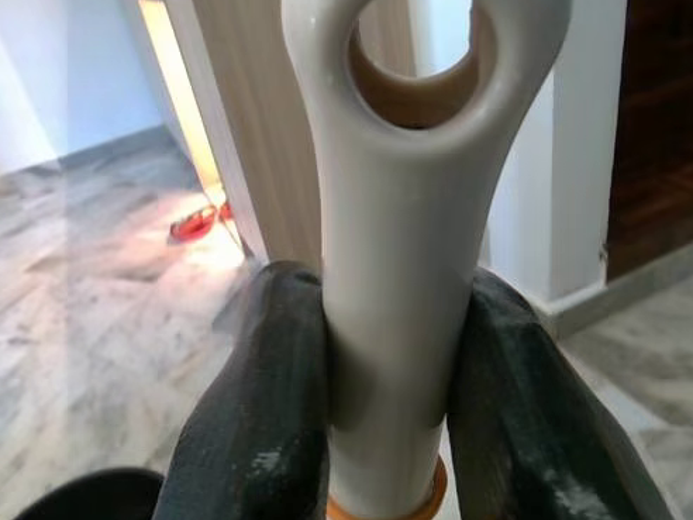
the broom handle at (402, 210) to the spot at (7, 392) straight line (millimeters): 1513
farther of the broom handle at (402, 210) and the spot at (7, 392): spot at (7, 392)
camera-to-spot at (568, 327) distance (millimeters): 1098
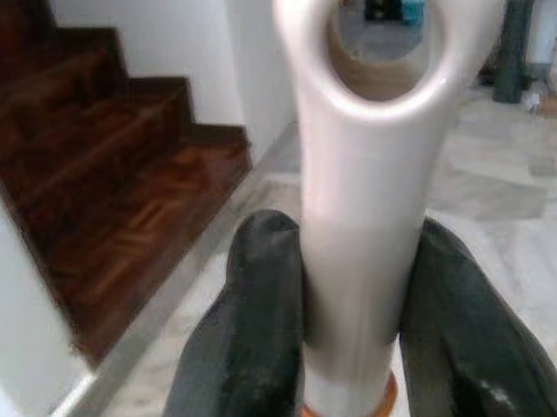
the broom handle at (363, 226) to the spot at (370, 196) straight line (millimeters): 5
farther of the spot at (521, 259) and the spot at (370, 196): spot at (521, 259)
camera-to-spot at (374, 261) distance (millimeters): 74
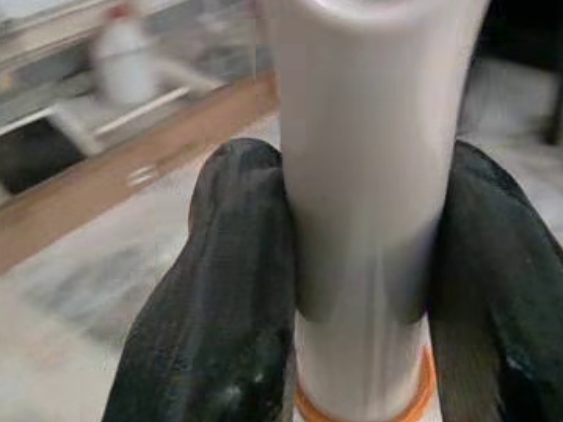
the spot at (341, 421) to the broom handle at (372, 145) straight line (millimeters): 58
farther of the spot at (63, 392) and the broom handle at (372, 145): spot at (63, 392)
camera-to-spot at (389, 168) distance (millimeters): 71
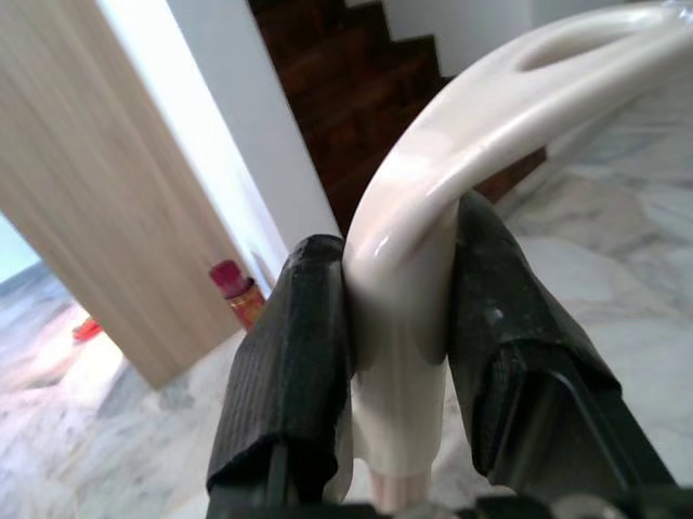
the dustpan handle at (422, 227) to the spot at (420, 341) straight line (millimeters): 23
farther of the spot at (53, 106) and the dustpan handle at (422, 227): spot at (53, 106)
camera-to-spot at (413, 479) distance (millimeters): 106
